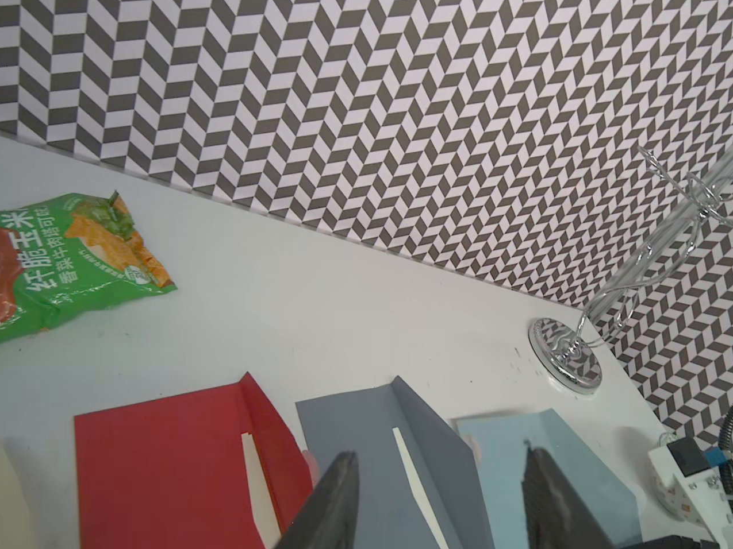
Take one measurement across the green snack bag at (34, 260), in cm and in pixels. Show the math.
True size ≈ 9.2 cm
Edges: (21, 209), (52, 327)
Size in the image = √((52 − 21)² + (327 − 209)²) = 122 px
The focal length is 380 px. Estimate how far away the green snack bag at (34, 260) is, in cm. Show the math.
Distance from the camera = focal length × true size / size in the image = 380 × 9.2 / 122 = 28.7 cm
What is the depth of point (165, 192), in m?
0.490
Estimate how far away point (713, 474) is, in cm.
35.4
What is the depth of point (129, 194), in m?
0.454
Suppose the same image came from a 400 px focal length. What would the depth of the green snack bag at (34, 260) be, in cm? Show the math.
Distance from the camera = focal length × true size / size in the image = 400 × 9.2 / 122 = 30.2 cm
